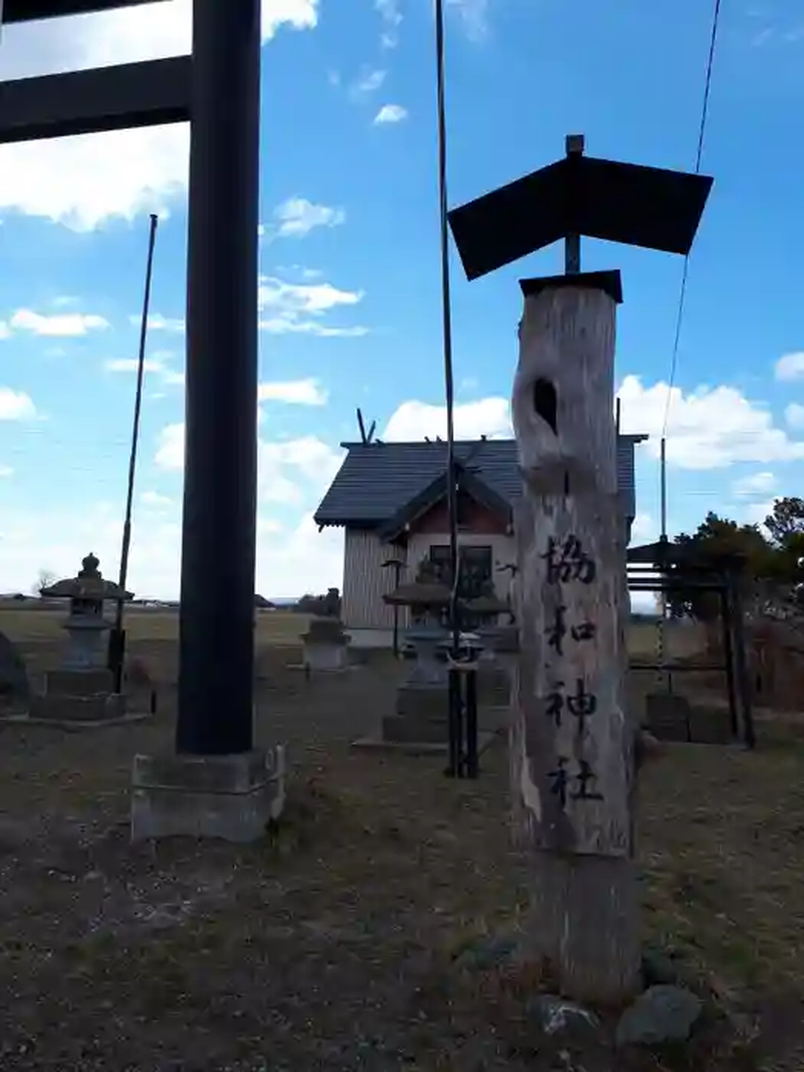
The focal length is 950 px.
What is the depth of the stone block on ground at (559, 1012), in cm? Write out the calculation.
Edge pixels: (528, 1005), (595, 1030)
True span ≈ 24.2 cm
Span in the image = √((595 − 528)² + (1030 − 1005)²) = 72 px
Distance from the camera = focal length × true span ÷ span in the image = 950 × 24.2 ÷ 72 = 319.3 cm
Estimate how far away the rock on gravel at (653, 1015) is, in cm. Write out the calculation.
Edge pixels: (621, 1015), (700, 1015)
True span ≈ 26.5 cm
Span in the image = 700 − 621 = 79 px
Distance from the camera = focal length × true span ÷ span in the image = 950 × 26.5 ÷ 79 = 318.7 cm
